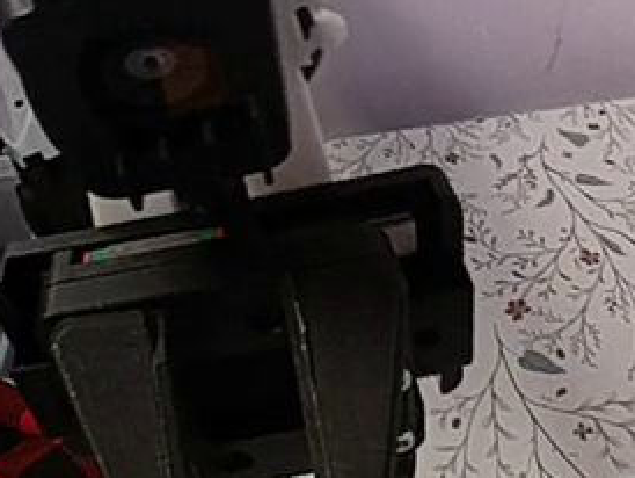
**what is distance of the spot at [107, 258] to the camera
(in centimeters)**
15.6 cm

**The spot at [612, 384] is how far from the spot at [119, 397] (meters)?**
0.428 m

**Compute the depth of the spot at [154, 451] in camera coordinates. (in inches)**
5.0 in

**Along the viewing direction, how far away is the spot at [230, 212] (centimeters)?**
16.0 cm

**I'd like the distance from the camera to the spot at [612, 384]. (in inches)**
19.3 in

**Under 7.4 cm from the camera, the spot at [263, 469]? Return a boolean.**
False

